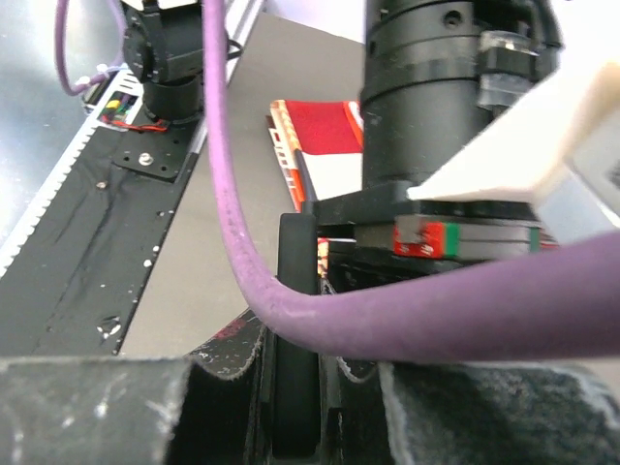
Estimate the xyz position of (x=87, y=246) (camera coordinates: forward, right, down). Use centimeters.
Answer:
(36.1, -21.3, 1.0)

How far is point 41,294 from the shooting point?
33.2 cm

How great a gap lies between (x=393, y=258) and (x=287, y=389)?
1.86 inches

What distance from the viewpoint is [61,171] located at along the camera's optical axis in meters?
0.390

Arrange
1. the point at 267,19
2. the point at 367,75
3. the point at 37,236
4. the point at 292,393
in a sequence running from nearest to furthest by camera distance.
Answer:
1. the point at 292,393
2. the point at 367,75
3. the point at 37,236
4. the point at 267,19

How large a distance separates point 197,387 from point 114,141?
1.474 ft

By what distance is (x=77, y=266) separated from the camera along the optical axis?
0.350m

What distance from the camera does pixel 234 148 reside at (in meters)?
0.457

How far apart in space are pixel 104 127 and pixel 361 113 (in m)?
0.390

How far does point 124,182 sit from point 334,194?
0.231 m

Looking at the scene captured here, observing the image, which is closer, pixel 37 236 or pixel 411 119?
pixel 411 119

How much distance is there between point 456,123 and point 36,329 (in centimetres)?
36.3

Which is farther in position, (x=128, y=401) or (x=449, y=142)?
(x=449, y=142)

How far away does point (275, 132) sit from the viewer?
1.542 feet

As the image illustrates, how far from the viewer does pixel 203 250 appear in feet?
1.277

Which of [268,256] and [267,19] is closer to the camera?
[268,256]

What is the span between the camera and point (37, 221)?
14.19 inches

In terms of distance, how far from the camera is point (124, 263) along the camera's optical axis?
0.363m

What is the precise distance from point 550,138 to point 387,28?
3.20 inches

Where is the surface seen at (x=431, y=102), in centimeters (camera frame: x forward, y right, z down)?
(11.4, 3.7, -4.0)

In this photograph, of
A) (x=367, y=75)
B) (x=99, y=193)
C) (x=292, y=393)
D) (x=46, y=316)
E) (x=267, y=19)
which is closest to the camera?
(x=292, y=393)

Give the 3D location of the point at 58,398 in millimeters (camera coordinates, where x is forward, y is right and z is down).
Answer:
(35, -24, 15)

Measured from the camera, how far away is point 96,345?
0.326m
